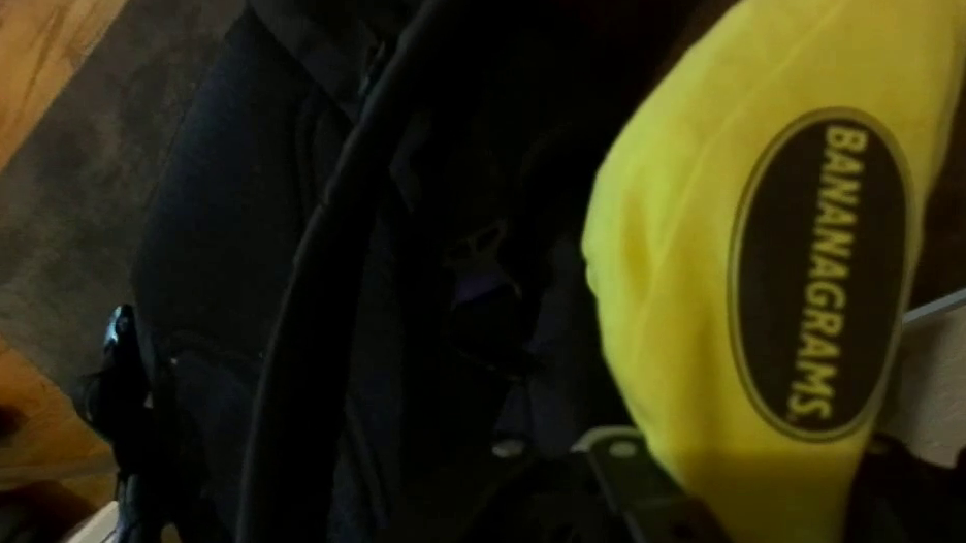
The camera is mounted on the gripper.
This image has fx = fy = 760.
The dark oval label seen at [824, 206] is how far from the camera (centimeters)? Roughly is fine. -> Roughly 11 centimeters.
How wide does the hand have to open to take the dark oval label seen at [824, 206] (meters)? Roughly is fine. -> Maybe 0.03 meters.
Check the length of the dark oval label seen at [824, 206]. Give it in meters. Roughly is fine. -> Around 0.05 meters, longest side.
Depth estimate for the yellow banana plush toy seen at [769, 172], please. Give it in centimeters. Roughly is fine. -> The yellow banana plush toy seen at [769, 172] sits about 11 centimeters away.
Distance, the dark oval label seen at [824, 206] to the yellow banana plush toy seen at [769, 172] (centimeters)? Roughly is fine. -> I'd say 1 centimeter.
